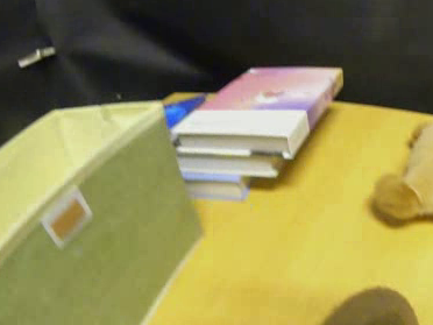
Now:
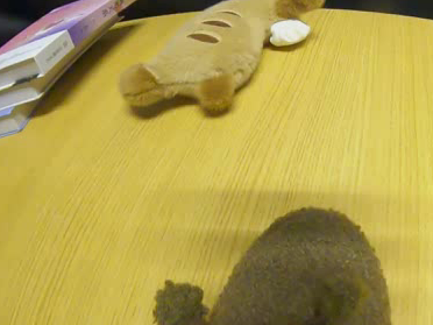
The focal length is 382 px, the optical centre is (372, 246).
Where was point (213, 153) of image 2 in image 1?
out of view
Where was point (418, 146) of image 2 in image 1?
out of view
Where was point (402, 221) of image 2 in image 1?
out of view
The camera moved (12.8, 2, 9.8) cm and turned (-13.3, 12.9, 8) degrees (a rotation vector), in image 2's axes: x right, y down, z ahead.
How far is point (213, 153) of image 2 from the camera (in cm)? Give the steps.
Match in image 1: out of view, so can't triangulate
Depth by eye ≈ 27.7 cm
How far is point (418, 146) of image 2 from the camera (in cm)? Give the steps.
Match in image 1: out of view, so can't triangulate
Depth by eye ≈ 29.6 cm
